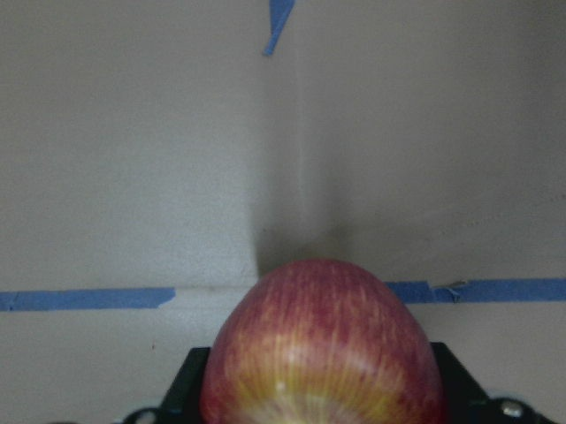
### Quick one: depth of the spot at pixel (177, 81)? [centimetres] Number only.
16.6

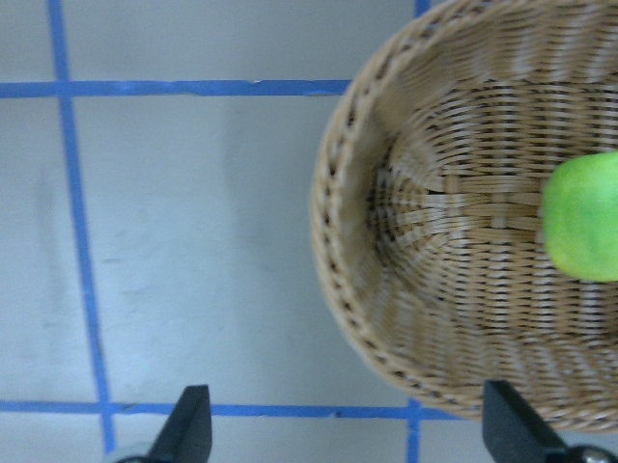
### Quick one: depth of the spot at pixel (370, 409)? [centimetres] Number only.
33.8

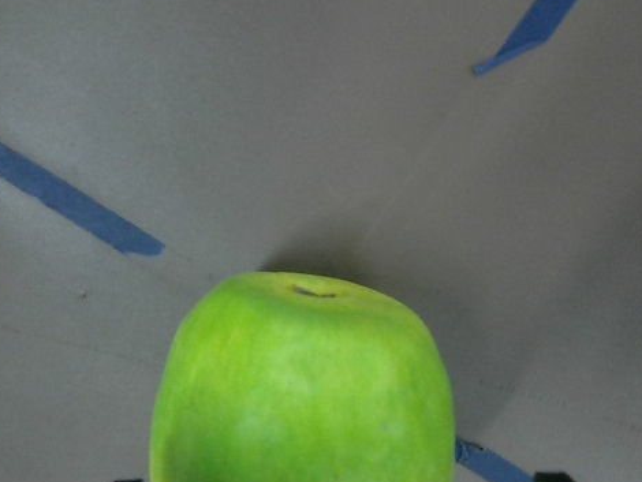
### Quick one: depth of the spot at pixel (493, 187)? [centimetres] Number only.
19.5

